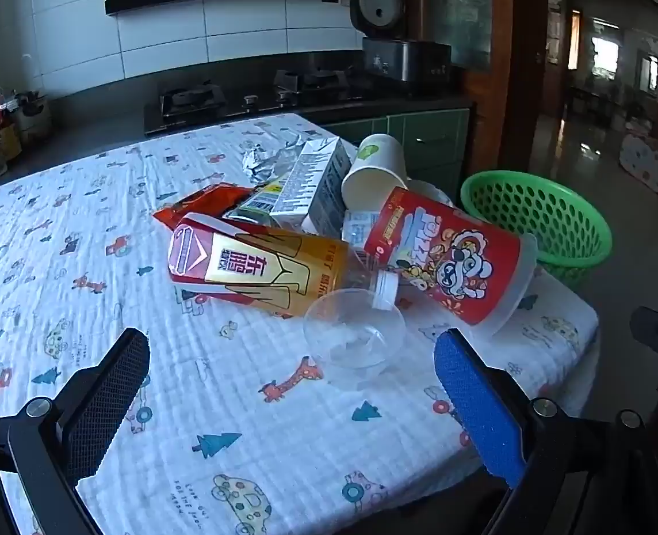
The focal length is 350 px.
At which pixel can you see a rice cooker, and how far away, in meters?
[382,27], 1.146 meters

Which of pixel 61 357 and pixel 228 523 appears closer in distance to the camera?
pixel 228 523

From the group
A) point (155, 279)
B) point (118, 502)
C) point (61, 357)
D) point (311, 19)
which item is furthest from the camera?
point (311, 19)

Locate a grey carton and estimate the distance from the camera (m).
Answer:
(313,183), 0.319 m

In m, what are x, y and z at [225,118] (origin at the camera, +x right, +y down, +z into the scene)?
(-0.272, -0.392, 0.855)

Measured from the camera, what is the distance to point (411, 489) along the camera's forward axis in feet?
0.631

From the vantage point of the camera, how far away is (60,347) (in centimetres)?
24.5

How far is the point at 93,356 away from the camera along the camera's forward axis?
0.243 meters

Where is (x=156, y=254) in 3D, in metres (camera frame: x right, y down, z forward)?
(-0.188, -0.012, 0.358)

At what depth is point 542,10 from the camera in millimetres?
891

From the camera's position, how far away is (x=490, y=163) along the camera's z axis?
4.009ft

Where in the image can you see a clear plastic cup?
[356,338]

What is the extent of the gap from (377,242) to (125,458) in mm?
232

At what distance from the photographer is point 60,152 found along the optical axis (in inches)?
28.01

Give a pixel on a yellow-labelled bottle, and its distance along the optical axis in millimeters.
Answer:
(255, 269), 258 millimeters

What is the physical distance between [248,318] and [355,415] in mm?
123

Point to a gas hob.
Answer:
(255, 97)

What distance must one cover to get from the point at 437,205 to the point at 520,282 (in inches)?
3.24

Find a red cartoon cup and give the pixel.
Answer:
(454, 258)

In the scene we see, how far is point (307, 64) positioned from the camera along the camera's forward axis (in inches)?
50.79

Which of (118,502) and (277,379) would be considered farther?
(277,379)

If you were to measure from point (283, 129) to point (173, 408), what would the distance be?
62.5 centimetres

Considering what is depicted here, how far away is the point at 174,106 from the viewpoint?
916mm
